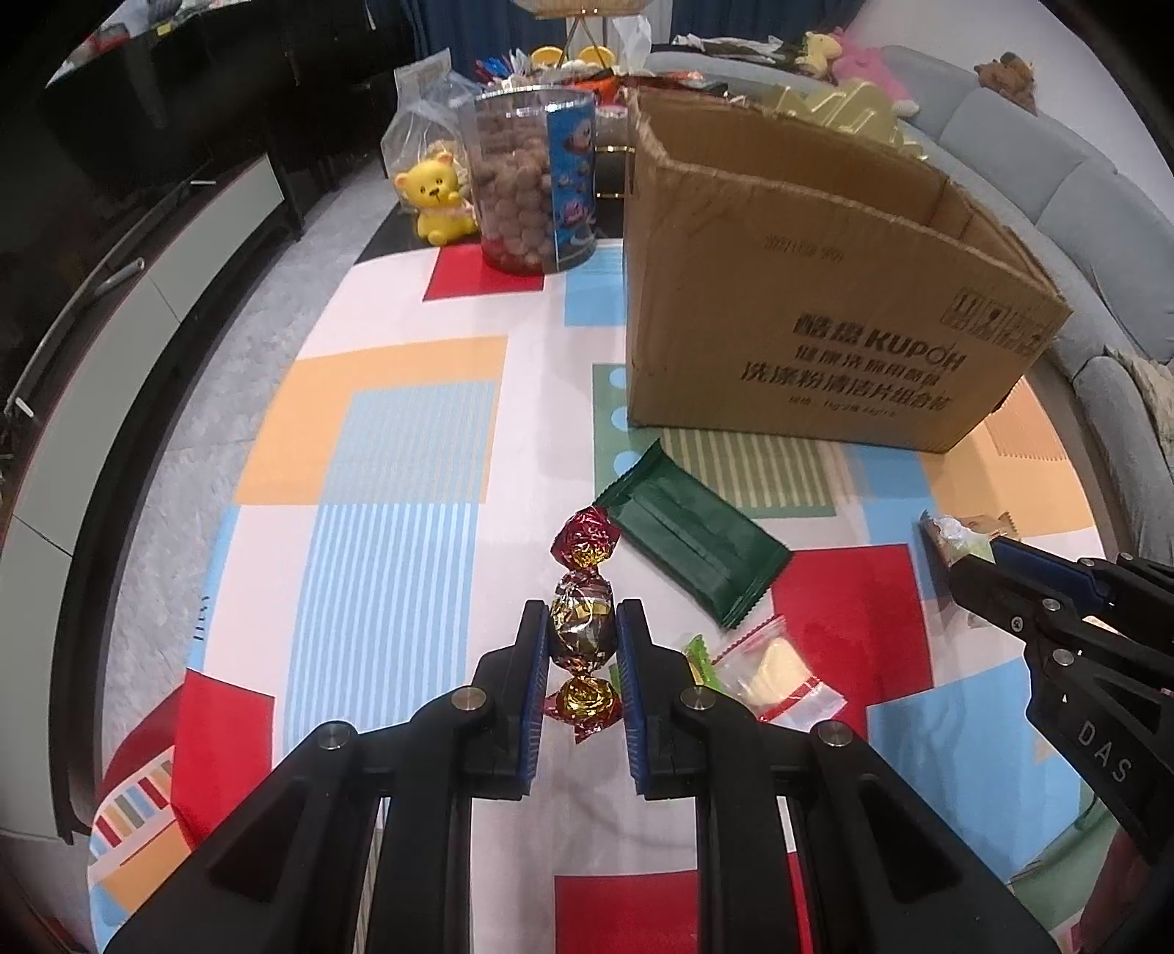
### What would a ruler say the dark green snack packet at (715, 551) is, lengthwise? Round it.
about 0.09m

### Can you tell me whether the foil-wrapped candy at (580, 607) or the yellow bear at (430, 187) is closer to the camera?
the foil-wrapped candy

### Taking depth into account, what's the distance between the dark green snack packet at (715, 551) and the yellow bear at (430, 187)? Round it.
about 0.37m

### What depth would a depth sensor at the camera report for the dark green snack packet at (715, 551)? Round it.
about 0.21m

